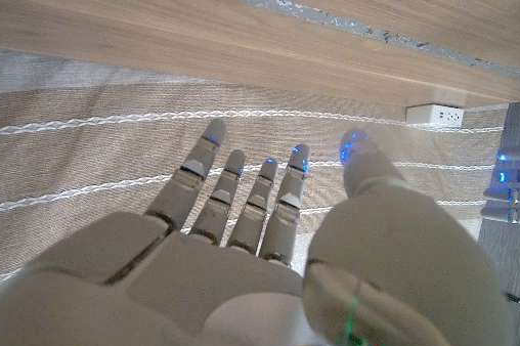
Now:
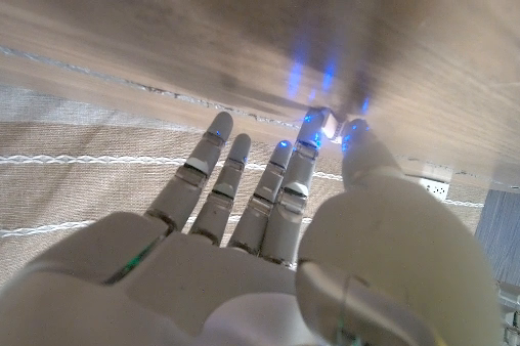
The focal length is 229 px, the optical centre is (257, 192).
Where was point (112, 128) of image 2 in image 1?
[115, 87]
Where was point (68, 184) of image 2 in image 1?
[82, 147]
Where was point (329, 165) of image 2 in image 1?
[334, 104]
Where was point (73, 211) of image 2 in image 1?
[91, 174]
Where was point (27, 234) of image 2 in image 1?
[52, 201]
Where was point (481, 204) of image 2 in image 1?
[501, 126]
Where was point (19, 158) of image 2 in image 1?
[33, 126]
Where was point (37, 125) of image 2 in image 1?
[44, 91]
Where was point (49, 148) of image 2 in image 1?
[59, 114]
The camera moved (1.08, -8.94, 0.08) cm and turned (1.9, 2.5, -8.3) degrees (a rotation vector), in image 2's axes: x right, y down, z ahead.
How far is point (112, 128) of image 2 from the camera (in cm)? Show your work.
Same point in image 1: (115, 87)
Lens distortion: small, but non-square pixels can throw off triangulation
Estimated depth: about 39.4 cm
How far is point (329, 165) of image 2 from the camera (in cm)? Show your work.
Same point in image 1: (334, 104)
Lens distortion: small, but non-square pixels can throw off triangulation
Estimated depth: about 57.0 cm
